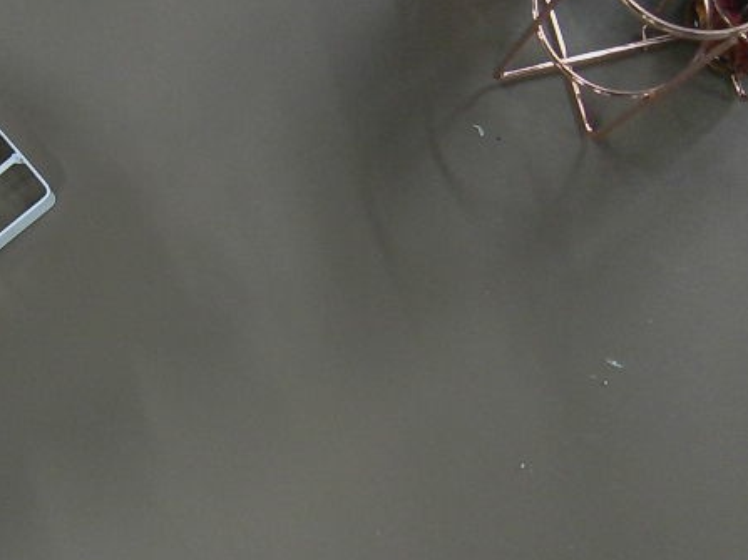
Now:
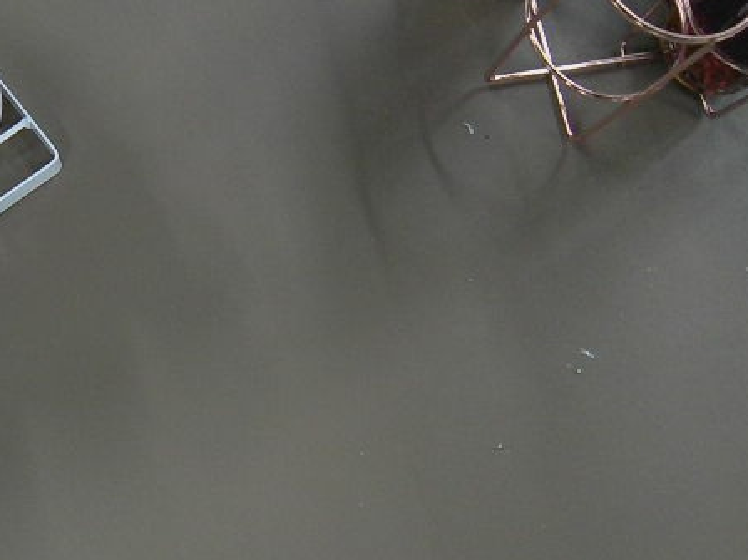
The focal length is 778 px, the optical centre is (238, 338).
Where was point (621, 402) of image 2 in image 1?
[652, 412]
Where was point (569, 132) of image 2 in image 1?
[588, 128]
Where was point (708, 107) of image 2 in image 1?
[740, 90]
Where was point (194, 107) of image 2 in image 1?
[188, 128]
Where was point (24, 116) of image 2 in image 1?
[13, 151]
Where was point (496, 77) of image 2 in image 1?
[505, 74]
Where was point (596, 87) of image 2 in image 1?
[614, 81]
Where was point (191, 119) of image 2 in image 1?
[186, 140]
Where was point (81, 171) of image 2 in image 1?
[76, 202]
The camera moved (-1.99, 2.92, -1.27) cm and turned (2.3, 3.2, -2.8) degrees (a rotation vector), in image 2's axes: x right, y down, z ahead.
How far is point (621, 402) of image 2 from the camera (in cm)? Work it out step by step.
Match in image 1: (652, 412)
Lens distortion: small
With the camera's turn undone = (652, 412) rotated by (-2.3, -3.2, 2.8) degrees = (595, 460)
Shift in y = 460 - 402 = 58 px
Pixels from centre = 460 - 338 = 122 px
Depth = (focal length · move down - pixels from centre · move ahead) / shift = (778 · 2.92 - 122 · (-1.27)) / 58 = (2271.76 - (-154.94)) / 58 = 2426.7 / 58 = 41.8 cm
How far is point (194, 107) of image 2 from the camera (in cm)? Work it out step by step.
Match in image 1: (188, 128)
Lens distortion: small
With the camera's turn undone = (188, 128) rotated by (-2.3, -3.2, 2.8) degrees = (154, 157)
Shift in y = 157 - 107 = 50 px
Pixels from centre = 157 - 338 = -181 px
Depth = (focal length · move down - pixels from centre · move ahead) / shift = (778 · 2.92 - (-181) · (-1.27)) / 50 = (2271.76 - 229.87) / 50 = 2041.89 / 50 = 40.8 cm
